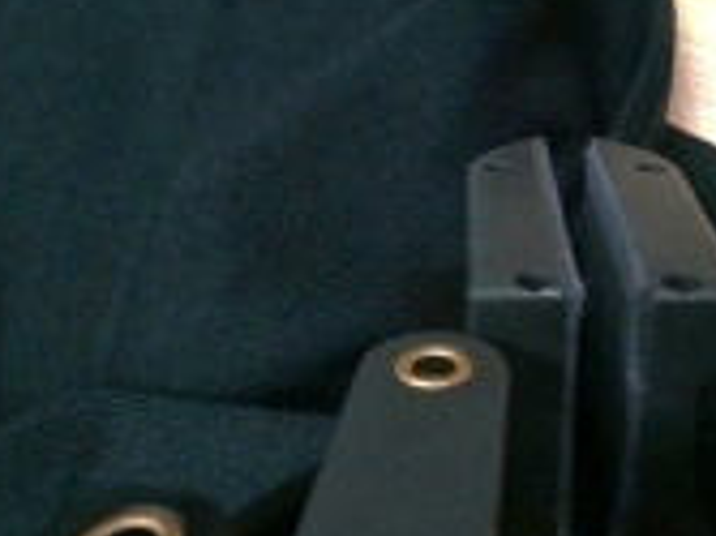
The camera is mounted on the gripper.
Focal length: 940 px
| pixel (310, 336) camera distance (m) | 0.123 |
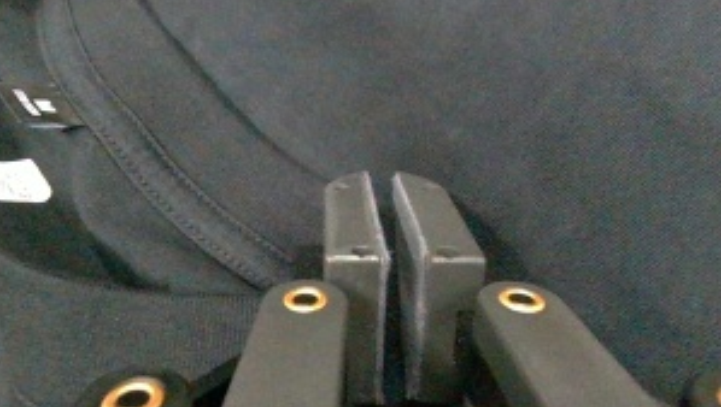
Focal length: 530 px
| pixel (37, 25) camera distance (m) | 0.168 |
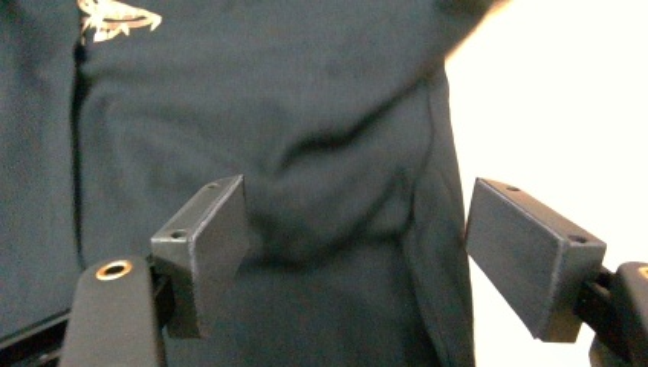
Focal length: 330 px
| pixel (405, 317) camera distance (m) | 0.104 |
